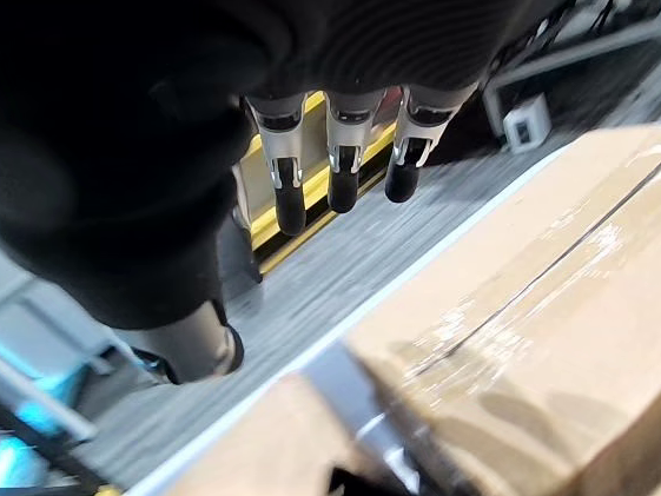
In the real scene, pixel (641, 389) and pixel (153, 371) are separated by 16.9 centimeters, point to point.
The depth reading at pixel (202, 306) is 8.8 centimeters.
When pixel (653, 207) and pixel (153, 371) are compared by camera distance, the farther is pixel (653, 207).
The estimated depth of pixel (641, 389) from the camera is 13.2 centimeters.
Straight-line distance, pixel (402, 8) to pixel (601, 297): 16.6 centimeters.
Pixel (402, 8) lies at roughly 6.6 centimeters from the camera.
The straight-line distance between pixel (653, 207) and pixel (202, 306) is 22.6 centimeters.
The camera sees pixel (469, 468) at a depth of 13.2 centimeters.
